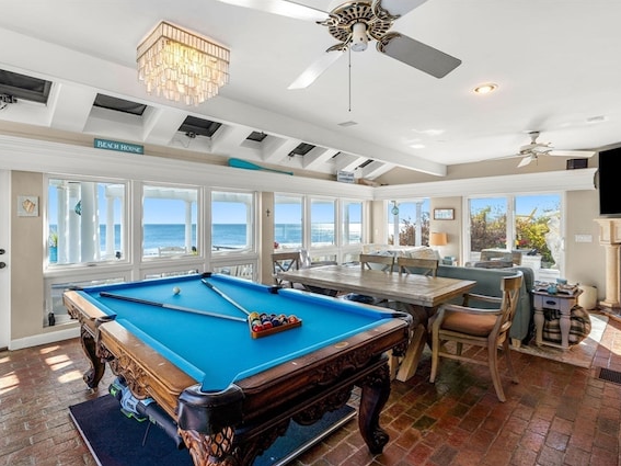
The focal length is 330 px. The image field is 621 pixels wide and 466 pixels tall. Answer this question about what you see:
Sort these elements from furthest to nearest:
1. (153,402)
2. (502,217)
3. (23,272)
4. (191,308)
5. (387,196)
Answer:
1. (387,196)
2. (502,217)
3. (23,272)
4. (191,308)
5. (153,402)

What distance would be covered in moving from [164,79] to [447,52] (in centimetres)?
220

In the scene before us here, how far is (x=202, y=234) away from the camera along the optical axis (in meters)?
5.22

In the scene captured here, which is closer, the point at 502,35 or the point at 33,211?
the point at 502,35

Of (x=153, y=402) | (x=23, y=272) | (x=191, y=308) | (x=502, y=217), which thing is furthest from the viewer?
(x=502, y=217)

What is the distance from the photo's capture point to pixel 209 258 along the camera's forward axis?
526 centimetres

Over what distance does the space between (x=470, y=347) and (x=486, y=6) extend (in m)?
3.31

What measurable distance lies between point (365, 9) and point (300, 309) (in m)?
1.81

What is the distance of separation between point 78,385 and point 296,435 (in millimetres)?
2061

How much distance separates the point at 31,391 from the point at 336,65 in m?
3.80

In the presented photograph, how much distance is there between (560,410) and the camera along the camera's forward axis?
2.49m

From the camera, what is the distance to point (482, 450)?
2075 mm

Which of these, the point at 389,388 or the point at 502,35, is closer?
the point at 389,388

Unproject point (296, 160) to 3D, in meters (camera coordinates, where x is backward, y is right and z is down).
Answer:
(-6.60, -0.29, -1.45)

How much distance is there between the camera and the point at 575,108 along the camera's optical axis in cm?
376

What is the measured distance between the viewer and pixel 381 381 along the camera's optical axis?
1.94 metres

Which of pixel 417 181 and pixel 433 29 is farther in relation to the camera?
pixel 417 181

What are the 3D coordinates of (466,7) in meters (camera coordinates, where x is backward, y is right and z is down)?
(-2.07, 0.98, -1.42)

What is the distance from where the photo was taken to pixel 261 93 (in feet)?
11.5

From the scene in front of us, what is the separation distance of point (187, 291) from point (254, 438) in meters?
1.81

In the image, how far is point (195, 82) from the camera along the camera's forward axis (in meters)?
2.53

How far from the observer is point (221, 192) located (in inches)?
219

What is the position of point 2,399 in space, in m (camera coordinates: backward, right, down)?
(-2.65, -2.48, 1.34)
